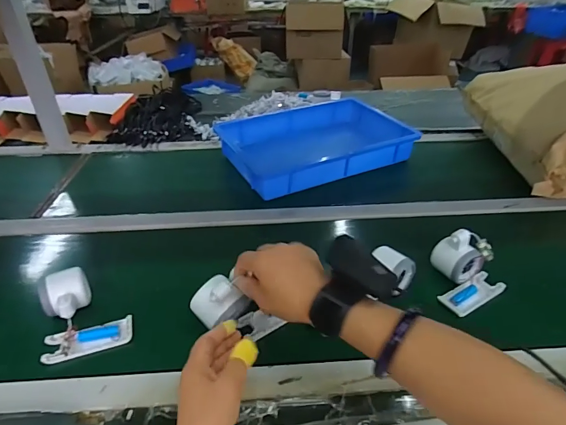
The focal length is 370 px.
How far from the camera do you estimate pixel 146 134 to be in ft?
3.350

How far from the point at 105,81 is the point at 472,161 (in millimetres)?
2438

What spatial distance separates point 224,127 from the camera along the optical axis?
0.929 metres

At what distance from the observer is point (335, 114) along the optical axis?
103.9cm

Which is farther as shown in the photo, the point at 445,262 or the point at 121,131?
the point at 121,131

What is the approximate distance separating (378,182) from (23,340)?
0.767 metres

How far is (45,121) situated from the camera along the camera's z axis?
36.38 inches

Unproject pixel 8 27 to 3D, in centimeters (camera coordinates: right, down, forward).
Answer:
(-60.0, -40.4, 81.2)

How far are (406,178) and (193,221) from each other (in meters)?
0.505

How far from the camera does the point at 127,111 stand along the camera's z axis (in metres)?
1.101

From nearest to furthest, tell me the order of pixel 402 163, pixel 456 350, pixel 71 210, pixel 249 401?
pixel 456 350 → pixel 249 401 → pixel 71 210 → pixel 402 163

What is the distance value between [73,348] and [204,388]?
0.825 ft

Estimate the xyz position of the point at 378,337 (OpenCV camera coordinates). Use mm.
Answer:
(83, 107, 320)

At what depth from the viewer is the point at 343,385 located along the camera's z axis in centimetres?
43.7

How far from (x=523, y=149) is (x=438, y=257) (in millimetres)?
410

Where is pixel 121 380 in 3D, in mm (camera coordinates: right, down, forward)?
(-195, 202, 447)

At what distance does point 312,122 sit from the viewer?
101.0 centimetres

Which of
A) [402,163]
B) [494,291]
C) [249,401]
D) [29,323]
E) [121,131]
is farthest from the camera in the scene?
[121,131]

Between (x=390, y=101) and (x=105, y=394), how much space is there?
1185 mm

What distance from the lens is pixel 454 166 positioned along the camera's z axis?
0.896 m

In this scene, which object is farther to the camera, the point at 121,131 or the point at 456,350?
the point at 121,131

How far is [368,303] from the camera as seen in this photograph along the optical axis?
346 mm

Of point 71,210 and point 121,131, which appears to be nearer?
point 71,210
